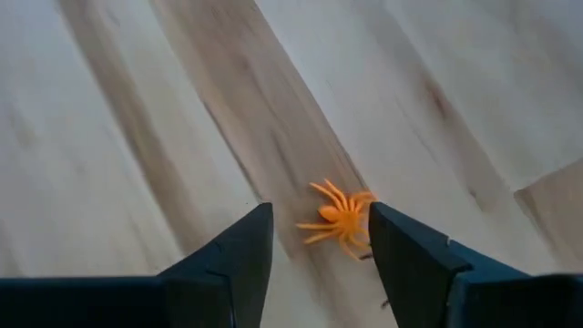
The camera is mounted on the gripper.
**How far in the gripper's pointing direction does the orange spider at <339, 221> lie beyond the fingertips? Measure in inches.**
0.4

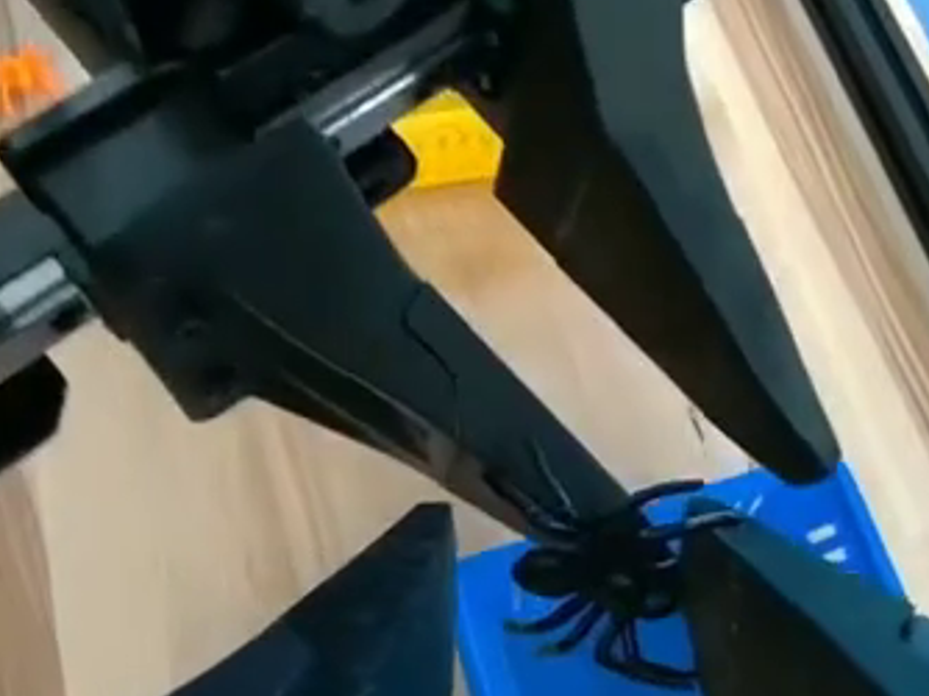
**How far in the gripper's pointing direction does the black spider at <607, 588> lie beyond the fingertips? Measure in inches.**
0.3

